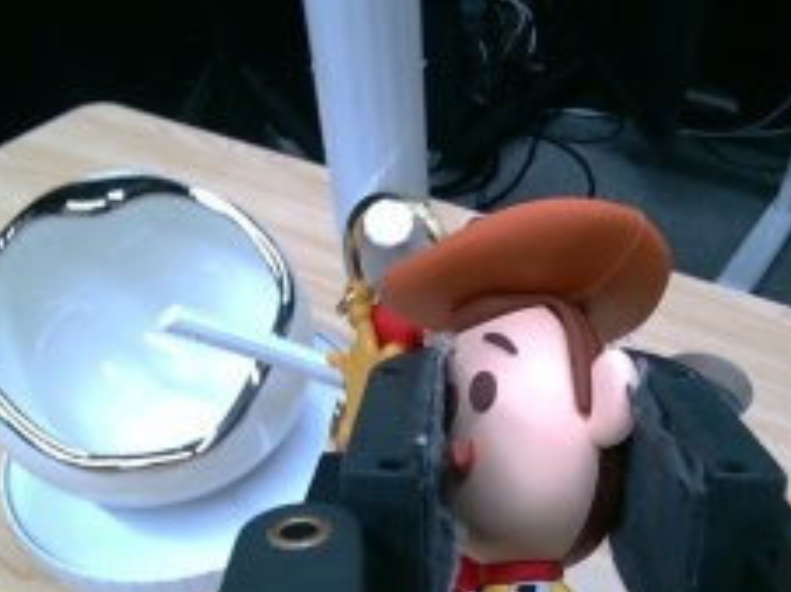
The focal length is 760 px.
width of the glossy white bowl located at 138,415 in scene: 13.1 cm
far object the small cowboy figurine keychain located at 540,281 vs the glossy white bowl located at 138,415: the glossy white bowl
